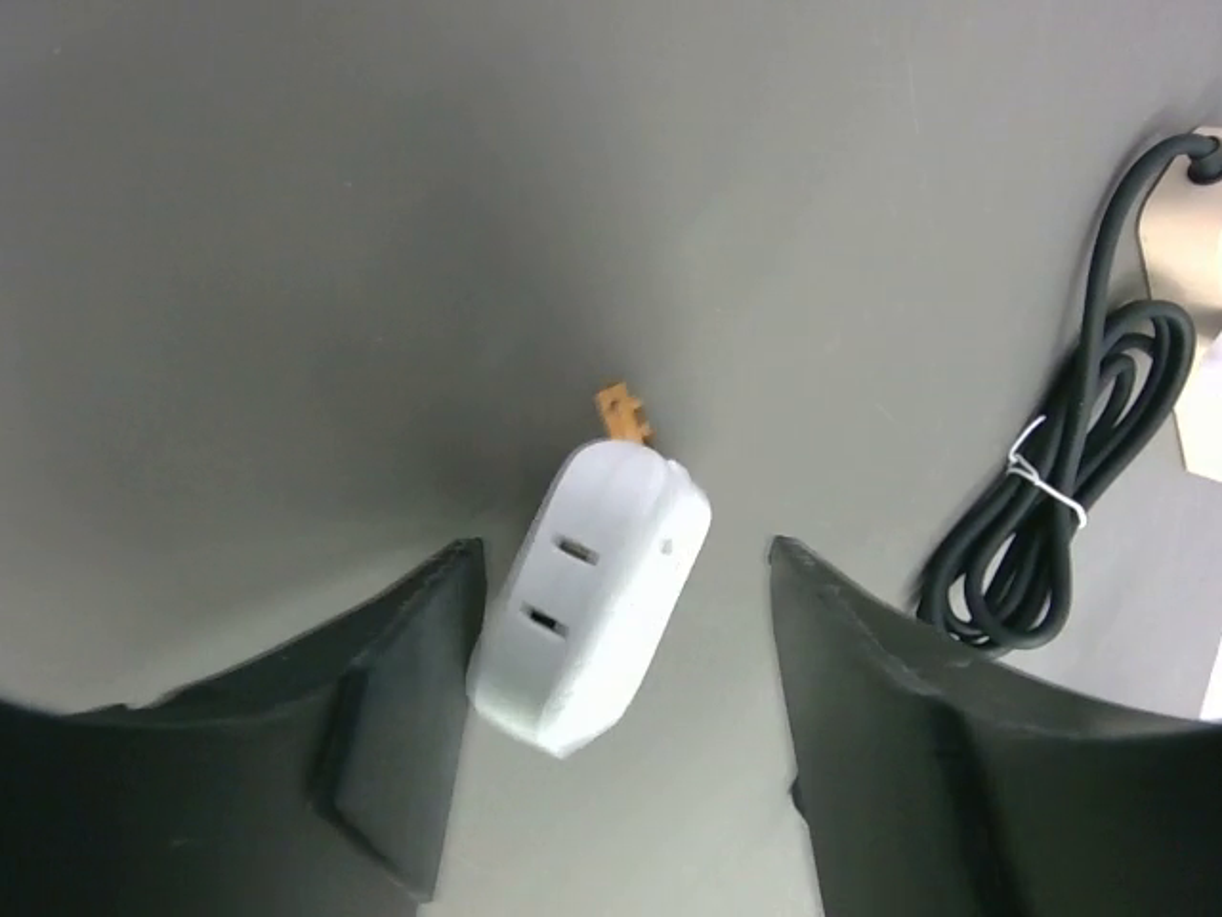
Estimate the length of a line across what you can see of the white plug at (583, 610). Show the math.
Actual size ≈ 5.6 cm
Endpoints: (522, 740), (657, 453)
Apparent size = sqrt((657 - 522)^2 + (740 - 453)^2) = 317 px
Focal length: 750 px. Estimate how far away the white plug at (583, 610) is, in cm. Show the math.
Depth = focal length * actual size / apparent size = 750 * 5.6 / 317 = 13.2 cm
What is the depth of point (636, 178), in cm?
14.9
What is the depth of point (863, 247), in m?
0.20
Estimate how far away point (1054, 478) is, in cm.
28.5
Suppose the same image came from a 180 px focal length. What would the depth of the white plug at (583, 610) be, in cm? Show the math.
Depth = focal length * actual size / apparent size = 180 * 5.6 / 317 = 3.2 cm
